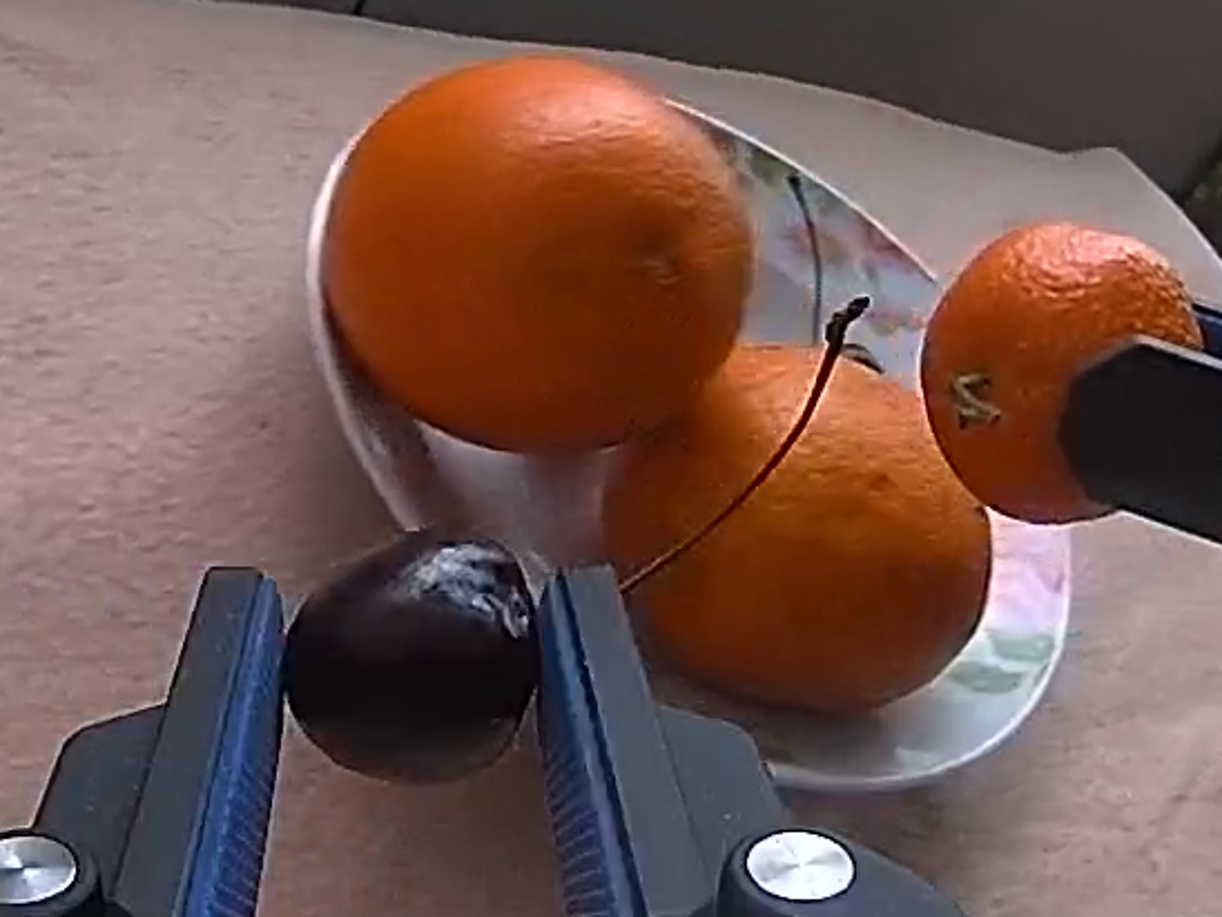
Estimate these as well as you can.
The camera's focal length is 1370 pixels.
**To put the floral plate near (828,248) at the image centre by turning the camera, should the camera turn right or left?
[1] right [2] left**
1

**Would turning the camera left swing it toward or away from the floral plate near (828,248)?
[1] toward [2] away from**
2

